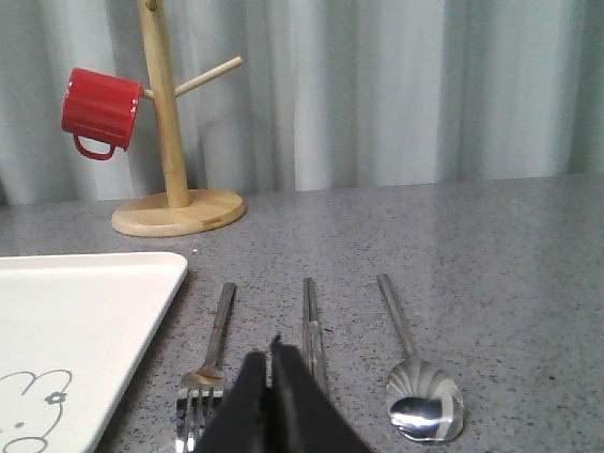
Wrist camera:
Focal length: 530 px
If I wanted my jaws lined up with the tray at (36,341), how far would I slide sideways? The horizontal offset in the image from the tool tip to the tray is 15.4 cm left.
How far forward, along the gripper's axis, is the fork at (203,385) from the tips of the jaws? In the pointing direction, the distance still to close between the jaws and the fork at (203,385) is 12.5 cm.
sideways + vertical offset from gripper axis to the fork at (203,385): The in-plane displacement from the gripper axis to the fork at (203,385) amounts to 3.4 cm left and 8.8 cm down.
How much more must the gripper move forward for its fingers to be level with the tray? Looking down the gripper's axis, the fingertips are behind the tray by 20.7 cm.
